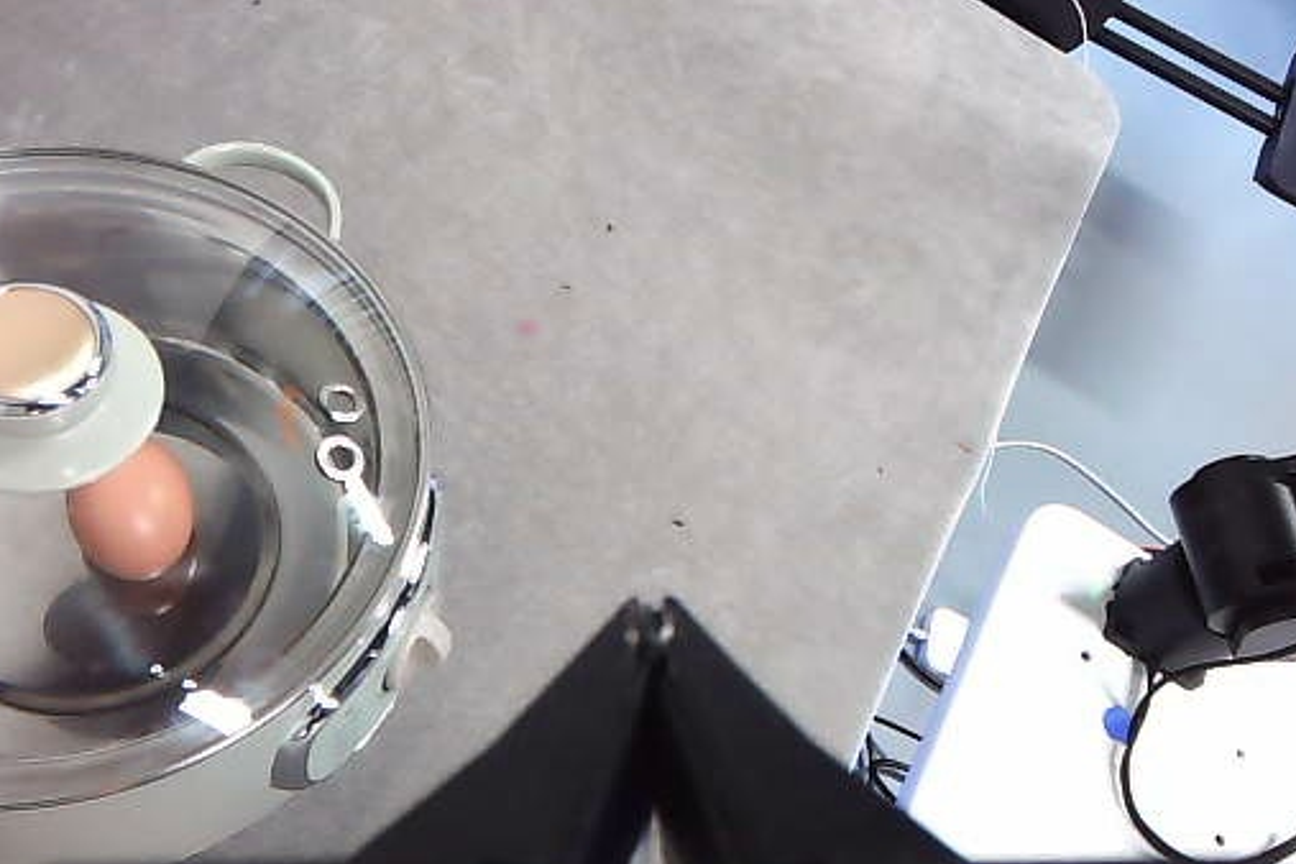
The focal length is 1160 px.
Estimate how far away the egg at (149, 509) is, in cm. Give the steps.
Physical span ≈ 4.9 cm
Endpoints: (82, 554), (189, 484)
Span in the image = √((189 − 82)² + (554 − 484)²) = 128 px
Distance = focal length × physical span ÷ span in the image = 1160 × 4.9 ÷ 128 = 44.4 cm
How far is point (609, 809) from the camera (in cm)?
9.7
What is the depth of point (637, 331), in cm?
64.0
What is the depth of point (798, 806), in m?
0.085
